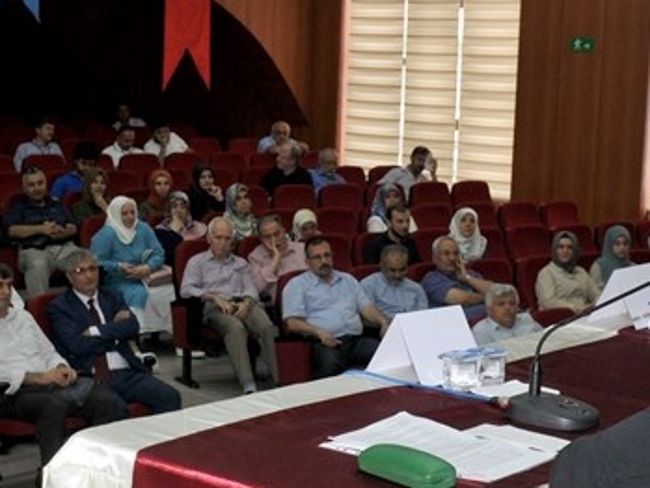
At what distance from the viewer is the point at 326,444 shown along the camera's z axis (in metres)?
2.41

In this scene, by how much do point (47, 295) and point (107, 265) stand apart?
144cm

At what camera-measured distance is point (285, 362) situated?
7.41m

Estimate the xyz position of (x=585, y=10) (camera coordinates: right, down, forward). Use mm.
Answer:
(2207, -1978, 12578)

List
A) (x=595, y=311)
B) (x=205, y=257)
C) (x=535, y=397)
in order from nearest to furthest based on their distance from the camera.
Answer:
(x=535, y=397) < (x=595, y=311) < (x=205, y=257)

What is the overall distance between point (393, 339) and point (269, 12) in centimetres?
1151

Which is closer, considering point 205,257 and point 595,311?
point 595,311

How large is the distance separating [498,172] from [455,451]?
11235 millimetres

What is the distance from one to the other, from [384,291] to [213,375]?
3.74ft

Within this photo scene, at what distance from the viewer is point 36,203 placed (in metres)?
9.07

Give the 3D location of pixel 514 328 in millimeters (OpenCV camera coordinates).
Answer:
(898, 405, 6913)

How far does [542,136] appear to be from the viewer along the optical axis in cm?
1297

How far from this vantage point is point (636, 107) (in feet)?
40.7

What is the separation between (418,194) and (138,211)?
259cm

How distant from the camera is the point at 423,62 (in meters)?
13.9

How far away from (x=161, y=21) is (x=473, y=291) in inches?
341

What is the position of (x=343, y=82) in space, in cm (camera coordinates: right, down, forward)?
(18, -160, 1461)

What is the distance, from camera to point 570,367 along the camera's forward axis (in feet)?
10.3

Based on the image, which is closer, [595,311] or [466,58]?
[595,311]

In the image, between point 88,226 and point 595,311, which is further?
point 88,226

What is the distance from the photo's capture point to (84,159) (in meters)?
10.7

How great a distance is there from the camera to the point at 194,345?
812cm

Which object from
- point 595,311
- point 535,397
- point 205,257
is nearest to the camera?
point 535,397
